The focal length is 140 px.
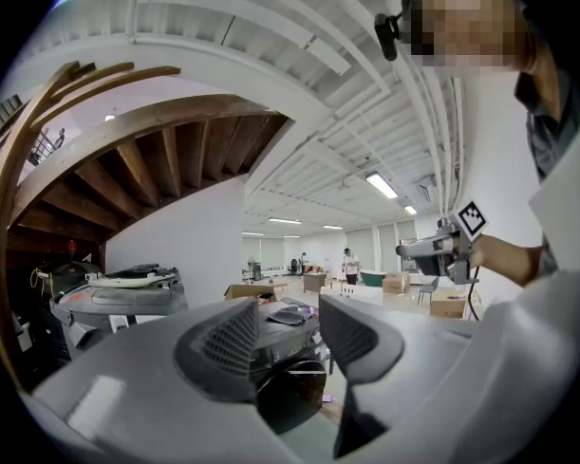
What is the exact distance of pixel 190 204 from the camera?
1.555 meters

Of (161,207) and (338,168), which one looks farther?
(338,168)

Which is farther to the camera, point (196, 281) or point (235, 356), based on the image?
point (196, 281)

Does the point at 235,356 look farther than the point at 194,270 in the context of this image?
No

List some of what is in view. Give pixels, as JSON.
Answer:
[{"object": "round door", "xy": [292, 397]}]

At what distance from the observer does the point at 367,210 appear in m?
4.146

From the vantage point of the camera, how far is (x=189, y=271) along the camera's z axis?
4.890ft

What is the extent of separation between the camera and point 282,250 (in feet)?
20.870

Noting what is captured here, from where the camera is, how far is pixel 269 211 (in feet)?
13.683

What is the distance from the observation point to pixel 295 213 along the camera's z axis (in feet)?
14.631

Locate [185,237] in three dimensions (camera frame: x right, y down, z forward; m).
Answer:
(-1.260, 0.076, 1.504)

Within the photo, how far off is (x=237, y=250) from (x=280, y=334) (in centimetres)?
146.9

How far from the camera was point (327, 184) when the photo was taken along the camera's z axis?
265.0 centimetres

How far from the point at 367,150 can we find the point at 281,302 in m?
2.107

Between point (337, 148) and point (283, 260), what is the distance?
534.1 cm

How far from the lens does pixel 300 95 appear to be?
77.5cm

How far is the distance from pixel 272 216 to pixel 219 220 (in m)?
2.861

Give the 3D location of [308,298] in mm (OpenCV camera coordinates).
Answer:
(596, 2094, 4258)
